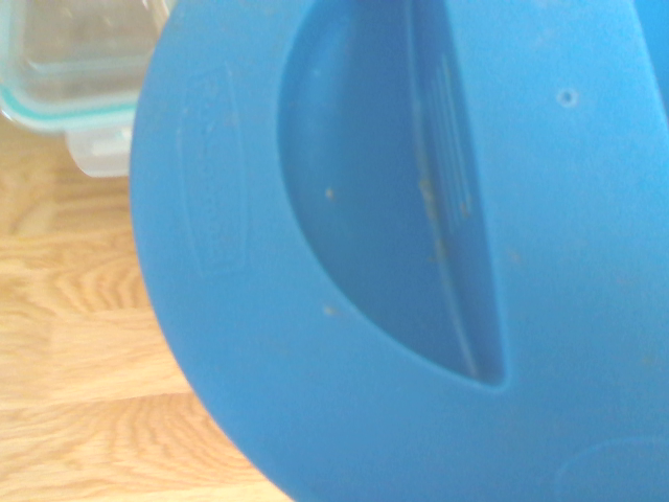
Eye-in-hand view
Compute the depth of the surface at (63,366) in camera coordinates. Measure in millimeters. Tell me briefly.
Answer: I'd say 360 millimetres.
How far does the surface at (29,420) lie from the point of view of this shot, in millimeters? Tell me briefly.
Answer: That's 353 millimetres.
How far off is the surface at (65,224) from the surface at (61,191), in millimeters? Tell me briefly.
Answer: Looks like 21 millimetres.
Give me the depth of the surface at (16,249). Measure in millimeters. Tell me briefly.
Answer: The camera is 377 millimetres from the surface at (16,249).
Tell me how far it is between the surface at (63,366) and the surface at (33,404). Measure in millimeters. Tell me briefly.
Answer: About 25 millimetres apart.
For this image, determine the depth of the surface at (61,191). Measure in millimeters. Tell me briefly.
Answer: 387 millimetres, roughly.
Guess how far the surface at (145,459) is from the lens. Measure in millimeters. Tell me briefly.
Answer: Around 348 millimetres.
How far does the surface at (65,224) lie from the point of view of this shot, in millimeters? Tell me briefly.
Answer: Looks like 381 millimetres.
